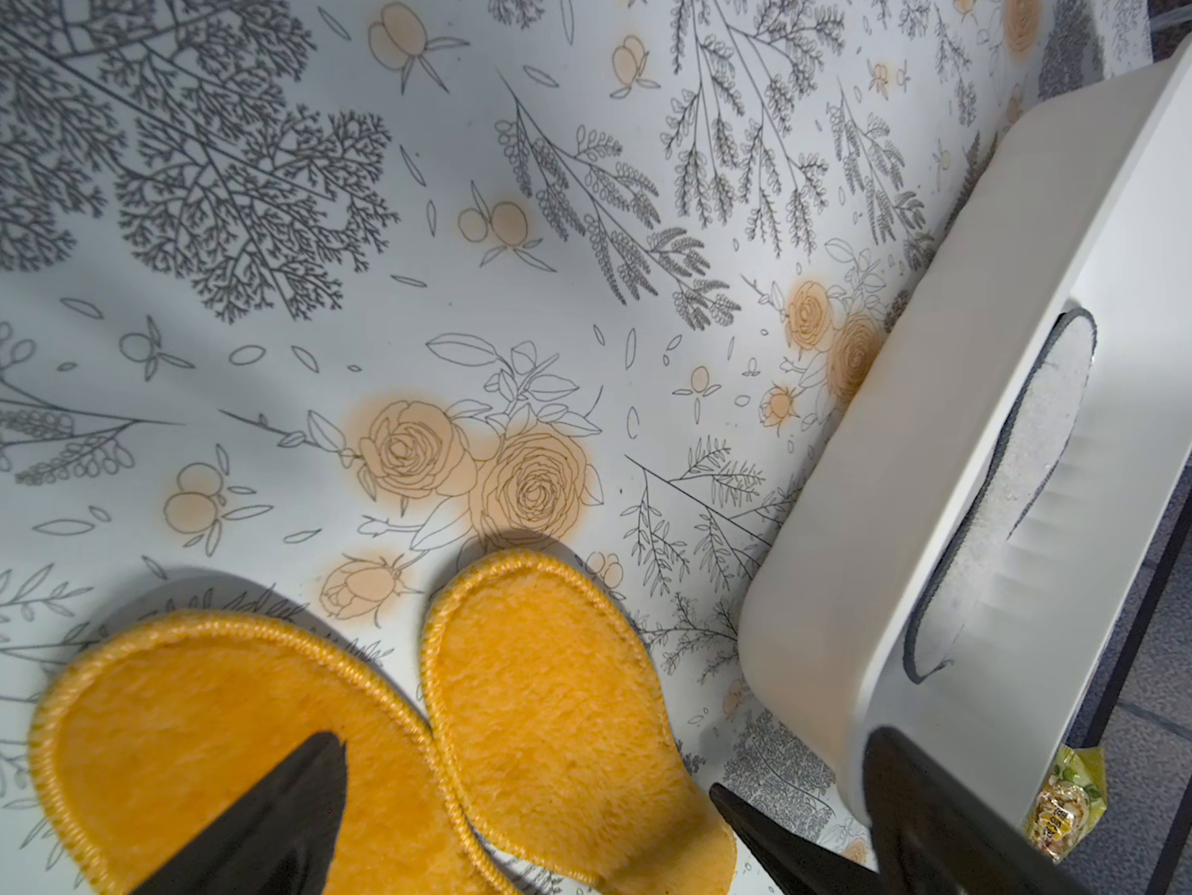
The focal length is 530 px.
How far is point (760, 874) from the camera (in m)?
0.302
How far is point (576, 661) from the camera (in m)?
0.192
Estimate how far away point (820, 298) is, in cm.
23.2
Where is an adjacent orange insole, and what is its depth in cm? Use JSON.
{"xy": [576, 788], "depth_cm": 20.5}
